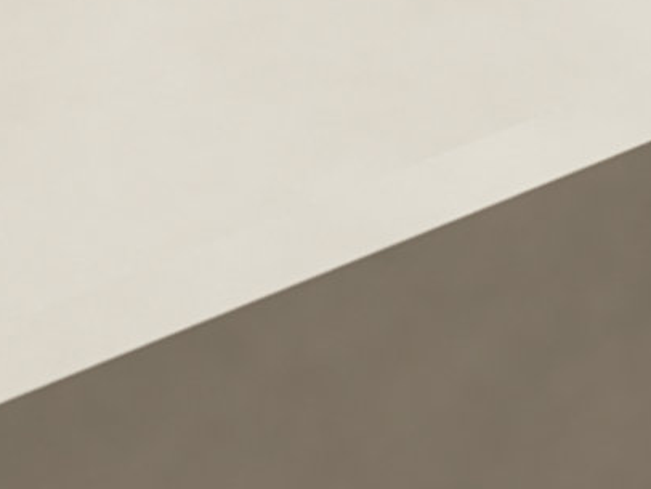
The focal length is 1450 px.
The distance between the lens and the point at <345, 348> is 0.27 m.
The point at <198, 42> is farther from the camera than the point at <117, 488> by 0.04 m.
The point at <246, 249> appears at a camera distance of 0.25 m.
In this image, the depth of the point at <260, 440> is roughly 0.27 m.
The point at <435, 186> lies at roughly 0.26 m from the camera.
